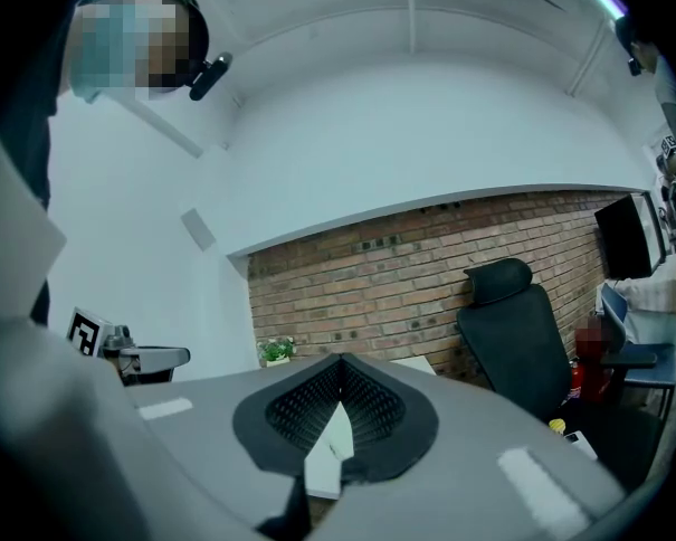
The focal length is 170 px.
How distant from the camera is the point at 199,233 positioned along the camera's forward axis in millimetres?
782

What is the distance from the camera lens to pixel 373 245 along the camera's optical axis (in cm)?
80.1

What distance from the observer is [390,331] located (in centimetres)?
72.0

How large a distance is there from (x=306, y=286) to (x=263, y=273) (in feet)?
0.974

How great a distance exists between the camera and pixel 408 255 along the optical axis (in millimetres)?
751

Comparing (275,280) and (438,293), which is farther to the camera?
(275,280)

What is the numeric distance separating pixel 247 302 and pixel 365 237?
2.523ft

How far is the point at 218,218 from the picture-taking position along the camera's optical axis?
839 millimetres

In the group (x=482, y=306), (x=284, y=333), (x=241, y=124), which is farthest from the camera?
(x=241, y=124)

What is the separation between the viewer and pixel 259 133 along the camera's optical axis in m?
0.968

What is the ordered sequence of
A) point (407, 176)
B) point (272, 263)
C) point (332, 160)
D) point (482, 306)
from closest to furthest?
point (482, 306), point (407, 176), point (332, 160), point (272, 263)

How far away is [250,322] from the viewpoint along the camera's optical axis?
0.912m

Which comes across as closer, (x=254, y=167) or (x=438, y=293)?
(x=438, y=293)

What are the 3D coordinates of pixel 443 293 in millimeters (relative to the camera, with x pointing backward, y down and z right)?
(-683, 104, 473)

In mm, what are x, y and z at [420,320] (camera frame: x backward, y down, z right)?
(-692, 223, 368)

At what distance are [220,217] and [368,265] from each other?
88.2 cm

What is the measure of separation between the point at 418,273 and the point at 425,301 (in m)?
0.131

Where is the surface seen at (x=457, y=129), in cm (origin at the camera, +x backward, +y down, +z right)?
(-61.4, -75.0, 62.6)

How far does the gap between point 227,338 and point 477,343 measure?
3.491ft

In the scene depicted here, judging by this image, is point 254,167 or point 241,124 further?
point 241,124

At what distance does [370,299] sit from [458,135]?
96.0 centimetres

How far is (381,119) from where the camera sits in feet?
2.400

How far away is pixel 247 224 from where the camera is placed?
2.760 feet
